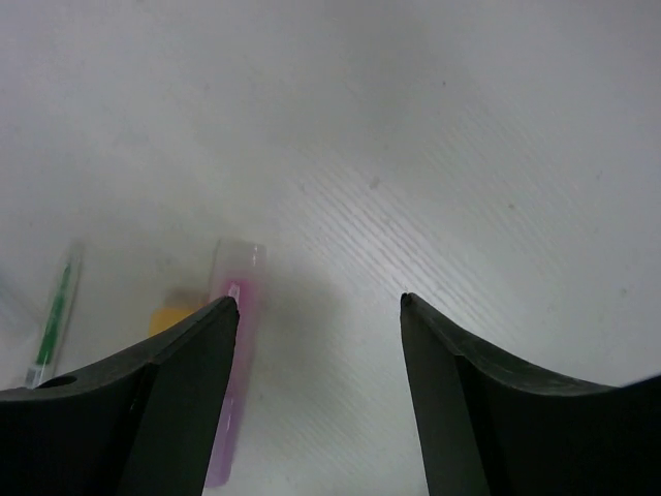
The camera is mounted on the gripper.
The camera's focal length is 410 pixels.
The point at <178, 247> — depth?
About 198 mm.

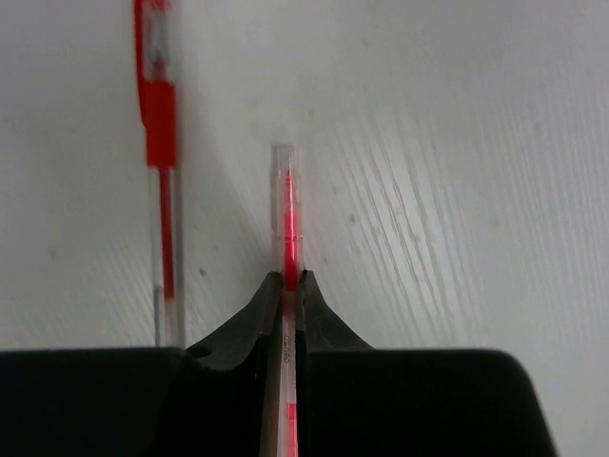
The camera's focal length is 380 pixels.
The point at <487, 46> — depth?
About 140 mm.

